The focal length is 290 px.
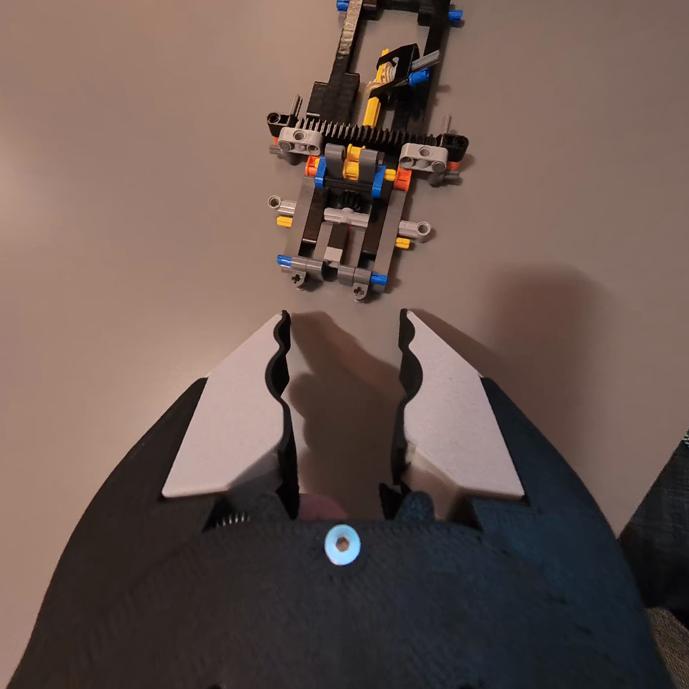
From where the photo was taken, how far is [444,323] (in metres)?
0.15

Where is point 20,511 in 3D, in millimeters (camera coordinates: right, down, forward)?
(-178, 92, 159)

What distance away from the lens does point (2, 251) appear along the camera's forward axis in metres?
0.17

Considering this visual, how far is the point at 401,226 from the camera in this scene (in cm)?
15.1

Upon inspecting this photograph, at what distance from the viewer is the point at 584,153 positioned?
0.510 ft

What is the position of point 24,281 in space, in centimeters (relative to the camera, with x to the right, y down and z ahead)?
(-19.0, -3.8, 17.2)

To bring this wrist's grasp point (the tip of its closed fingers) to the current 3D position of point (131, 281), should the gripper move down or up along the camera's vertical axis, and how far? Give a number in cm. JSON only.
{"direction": "up", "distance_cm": 2.1}

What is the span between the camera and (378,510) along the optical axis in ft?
0.48

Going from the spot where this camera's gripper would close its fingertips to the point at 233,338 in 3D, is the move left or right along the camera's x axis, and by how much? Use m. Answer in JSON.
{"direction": "left", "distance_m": 0.061}

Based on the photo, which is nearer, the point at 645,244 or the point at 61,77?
the point at 645,244

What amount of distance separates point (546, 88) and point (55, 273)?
0.30m

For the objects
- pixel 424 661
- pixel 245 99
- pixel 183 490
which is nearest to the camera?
pixel 424 661

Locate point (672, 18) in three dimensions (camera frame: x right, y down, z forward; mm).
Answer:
(180, -179, 159)

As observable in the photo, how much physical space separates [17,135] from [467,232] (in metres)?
0.28

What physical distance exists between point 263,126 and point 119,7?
13.1 cm

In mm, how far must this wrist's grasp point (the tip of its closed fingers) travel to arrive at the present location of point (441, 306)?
52

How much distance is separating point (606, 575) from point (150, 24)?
32.2 cm

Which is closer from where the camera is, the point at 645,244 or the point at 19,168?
the point at 645,244

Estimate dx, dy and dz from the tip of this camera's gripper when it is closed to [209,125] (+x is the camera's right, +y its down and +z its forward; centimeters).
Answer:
(-8.1, -11.6, 2.2)

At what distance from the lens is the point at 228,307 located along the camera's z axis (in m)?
0.16

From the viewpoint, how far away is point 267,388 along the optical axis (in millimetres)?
87

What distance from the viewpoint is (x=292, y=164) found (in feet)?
0.55

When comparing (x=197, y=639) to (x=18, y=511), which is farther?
(x=18, y=511)

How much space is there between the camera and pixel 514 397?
0.15 m

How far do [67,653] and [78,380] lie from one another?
0.17 metres

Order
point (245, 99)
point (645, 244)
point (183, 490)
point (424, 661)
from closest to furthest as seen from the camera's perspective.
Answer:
1. point (424, 661)
2. point (183, 490)
3. point (645, 244)
4. point (245, 99)
